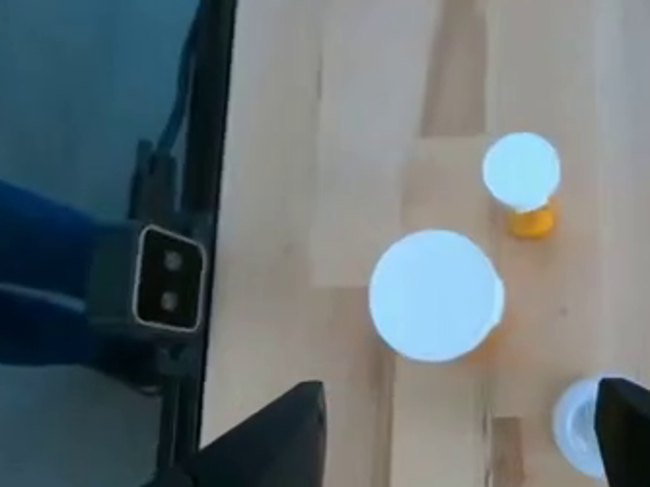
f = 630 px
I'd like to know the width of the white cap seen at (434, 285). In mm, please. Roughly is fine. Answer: 43 mm
